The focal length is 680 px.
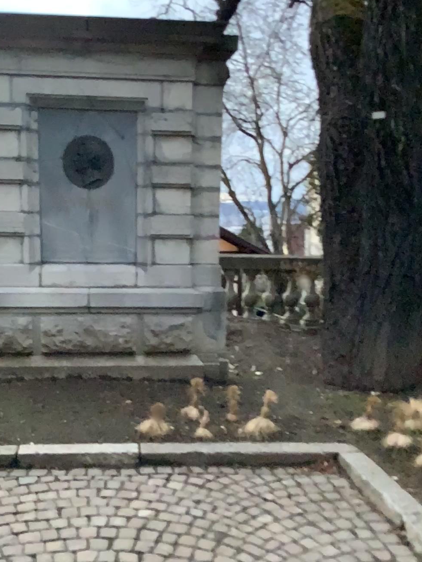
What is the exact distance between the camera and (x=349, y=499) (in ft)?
12.0

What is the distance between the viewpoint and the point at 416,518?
3185 millimetres

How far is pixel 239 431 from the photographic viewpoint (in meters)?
4.40

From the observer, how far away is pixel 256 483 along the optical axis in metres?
3.80

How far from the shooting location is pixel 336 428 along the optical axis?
4422 millimetres

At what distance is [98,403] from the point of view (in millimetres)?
4720

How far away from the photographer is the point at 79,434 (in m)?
4.23

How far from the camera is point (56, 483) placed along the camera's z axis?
3.66 metres

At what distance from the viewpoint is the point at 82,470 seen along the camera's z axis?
385cm
